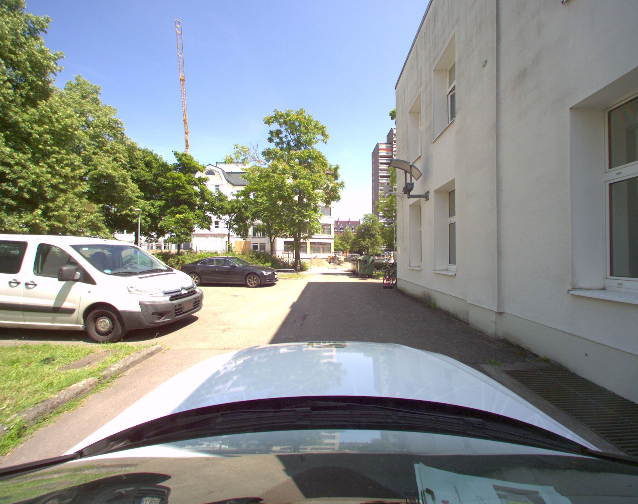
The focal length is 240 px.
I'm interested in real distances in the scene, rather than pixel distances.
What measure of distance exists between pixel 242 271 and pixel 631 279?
10745 millimetres

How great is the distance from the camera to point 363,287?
420 inches

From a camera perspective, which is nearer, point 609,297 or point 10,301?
point 609,297

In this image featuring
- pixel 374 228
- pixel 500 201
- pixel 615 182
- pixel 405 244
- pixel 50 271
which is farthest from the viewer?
pixel 374 228

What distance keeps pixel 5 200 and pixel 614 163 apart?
55.2ft

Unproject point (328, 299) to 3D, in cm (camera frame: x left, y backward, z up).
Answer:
(-16, -793, -161)

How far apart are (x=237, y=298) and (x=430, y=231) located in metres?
6.59

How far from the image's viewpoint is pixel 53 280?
422cm

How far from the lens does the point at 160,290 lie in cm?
449

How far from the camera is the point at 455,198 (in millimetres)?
5594

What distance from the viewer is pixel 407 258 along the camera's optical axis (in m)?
8.85

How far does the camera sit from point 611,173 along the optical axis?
2875mm

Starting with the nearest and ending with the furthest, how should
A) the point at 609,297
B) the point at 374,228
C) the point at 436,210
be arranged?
the point at 609,297
the point at 436,210
the point at 374,228

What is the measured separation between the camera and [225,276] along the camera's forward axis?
1069 centimetres

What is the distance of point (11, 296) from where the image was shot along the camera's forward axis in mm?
4270

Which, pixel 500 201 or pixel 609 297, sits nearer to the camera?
pixel 609 297

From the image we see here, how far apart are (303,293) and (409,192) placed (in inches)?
204

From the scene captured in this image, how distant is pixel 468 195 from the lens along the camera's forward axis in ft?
16.2

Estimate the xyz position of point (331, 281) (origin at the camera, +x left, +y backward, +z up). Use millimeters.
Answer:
(-445, -12627, -1641)

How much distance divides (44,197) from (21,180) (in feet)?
2.73

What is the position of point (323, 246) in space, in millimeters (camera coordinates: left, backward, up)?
(-14, -53079, 836)

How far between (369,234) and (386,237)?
38579 mm

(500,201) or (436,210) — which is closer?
(500,201)
